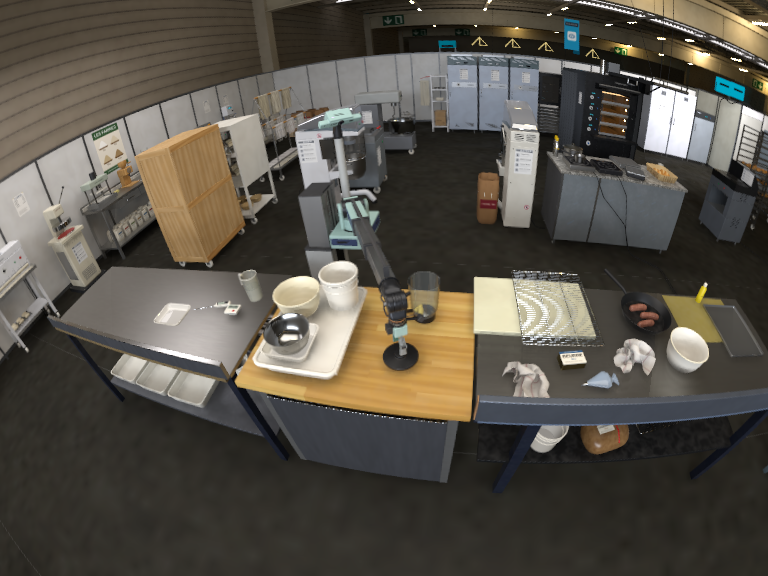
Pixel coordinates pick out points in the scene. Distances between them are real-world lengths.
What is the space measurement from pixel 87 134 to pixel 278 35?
9674mm

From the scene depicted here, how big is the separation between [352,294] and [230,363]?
634 mm

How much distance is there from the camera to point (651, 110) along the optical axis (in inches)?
242.29

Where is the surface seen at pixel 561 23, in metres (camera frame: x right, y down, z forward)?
(12.201, -18.181, 16.774)

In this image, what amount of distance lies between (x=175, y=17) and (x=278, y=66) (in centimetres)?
479.0

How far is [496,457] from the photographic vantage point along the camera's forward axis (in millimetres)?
1430

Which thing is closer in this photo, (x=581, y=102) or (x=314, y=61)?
(x=581, y=102)

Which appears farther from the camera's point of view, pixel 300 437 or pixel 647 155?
pixel 647 155

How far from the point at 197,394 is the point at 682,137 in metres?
11.226

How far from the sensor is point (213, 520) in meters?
1.595

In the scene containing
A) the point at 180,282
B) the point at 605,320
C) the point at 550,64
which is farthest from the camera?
the point at 550,64

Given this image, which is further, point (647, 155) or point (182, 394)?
point (647, 155)

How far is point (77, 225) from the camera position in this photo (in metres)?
3.584

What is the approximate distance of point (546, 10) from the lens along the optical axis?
16452 mm

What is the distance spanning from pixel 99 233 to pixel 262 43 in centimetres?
885.7

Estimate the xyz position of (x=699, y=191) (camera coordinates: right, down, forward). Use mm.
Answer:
(6599, -2018, 4936)

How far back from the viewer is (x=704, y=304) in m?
1.376

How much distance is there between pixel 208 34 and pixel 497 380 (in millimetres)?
10744

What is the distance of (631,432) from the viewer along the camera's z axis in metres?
1.376

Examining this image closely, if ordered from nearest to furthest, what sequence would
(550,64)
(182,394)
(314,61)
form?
(182,394) → (550,64) → (314,61)

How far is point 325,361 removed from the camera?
4.357 feet

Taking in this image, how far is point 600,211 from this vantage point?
3.218 meters

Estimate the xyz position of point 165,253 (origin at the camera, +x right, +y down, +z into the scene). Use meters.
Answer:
(-3.162, -0.499, 4.327)
